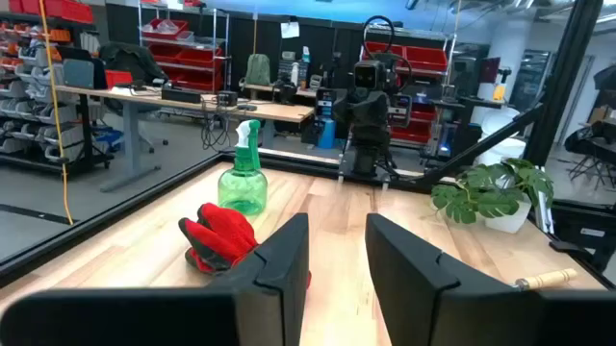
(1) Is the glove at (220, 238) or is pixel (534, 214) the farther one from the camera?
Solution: Pixel (534, 214)
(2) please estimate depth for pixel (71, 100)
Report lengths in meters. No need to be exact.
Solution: 2.55 meters
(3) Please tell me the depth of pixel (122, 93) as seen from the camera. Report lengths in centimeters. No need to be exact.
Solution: 227 centimeters
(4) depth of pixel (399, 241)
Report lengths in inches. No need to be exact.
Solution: 3 inches
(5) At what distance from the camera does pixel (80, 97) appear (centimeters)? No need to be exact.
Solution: 259 centimeters
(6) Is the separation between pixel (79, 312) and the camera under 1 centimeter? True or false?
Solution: False
